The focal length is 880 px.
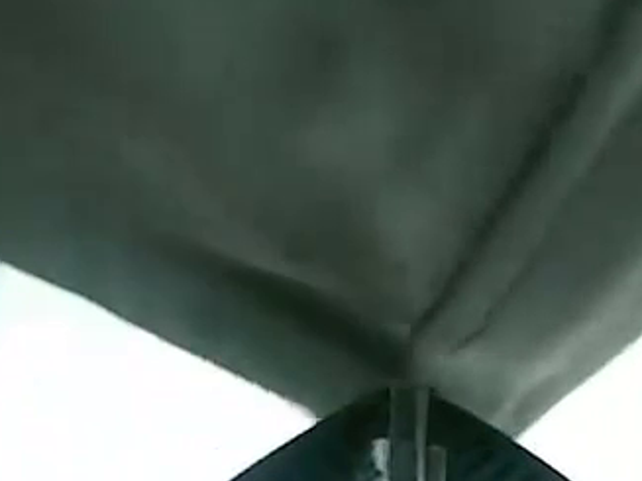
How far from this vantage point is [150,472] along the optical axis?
196 millimetres

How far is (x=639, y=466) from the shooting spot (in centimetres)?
15.8

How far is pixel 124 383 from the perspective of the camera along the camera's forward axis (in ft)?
0.602

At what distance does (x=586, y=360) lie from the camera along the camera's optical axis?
0.480 feet

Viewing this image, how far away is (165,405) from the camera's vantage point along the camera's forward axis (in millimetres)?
183

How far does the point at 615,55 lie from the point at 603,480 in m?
0.084

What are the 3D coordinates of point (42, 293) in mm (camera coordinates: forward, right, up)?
(176, -51, -10)

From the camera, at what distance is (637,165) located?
0.414 ft

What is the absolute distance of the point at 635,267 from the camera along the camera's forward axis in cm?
13.3

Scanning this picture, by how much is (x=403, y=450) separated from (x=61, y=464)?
10.5cm

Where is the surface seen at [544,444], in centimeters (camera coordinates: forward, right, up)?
(16.1, 4.2, -3.8)

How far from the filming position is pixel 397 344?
15.6cm

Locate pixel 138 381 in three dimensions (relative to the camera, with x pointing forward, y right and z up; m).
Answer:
(0.182, -0.036, -0.028)

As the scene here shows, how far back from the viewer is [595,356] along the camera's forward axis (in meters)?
0.146

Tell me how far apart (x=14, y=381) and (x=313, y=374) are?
2.62 inches
